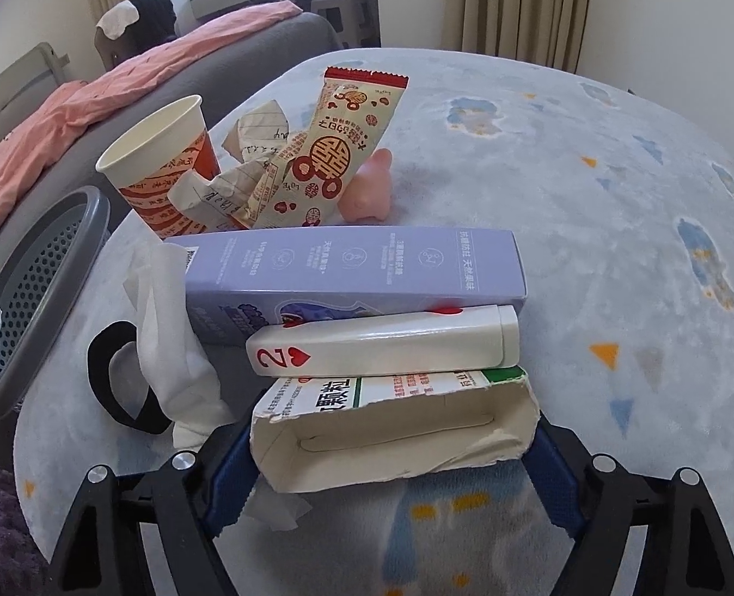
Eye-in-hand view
Could you estimate how far the torn white carton seen at <395, 431> is from the camera?
A. 18.9 cm
B. 9.4 cm
Answer:
B
what's the real distance the spot at <472, 142> to the torn white carton seen at <395, 431>
A. 56.2 cm
B. 35.2 cm
C. 22.0 cm
Answer:
C
Distance from camera to the spot at <472, 142>: does it exceed 30 cm?
A. Yes
B. No
Answer:
B
